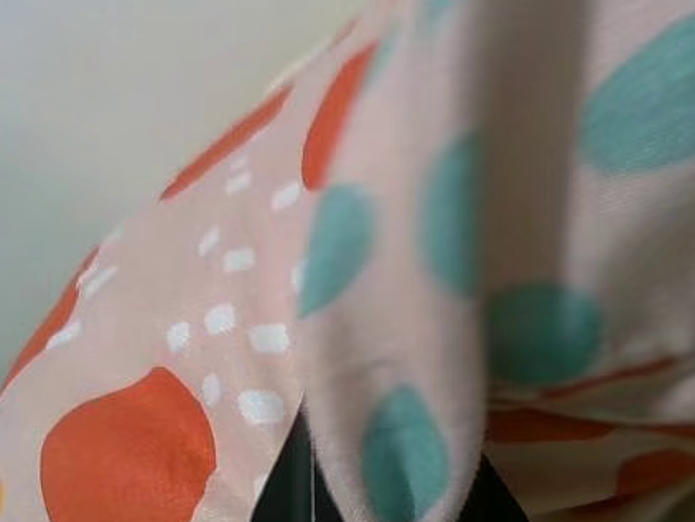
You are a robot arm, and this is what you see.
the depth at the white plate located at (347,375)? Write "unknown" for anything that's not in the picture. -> unknown
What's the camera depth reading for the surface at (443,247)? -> 0.07 meters
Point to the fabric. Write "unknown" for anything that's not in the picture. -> (409,396)
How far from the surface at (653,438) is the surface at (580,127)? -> 0.05 meters
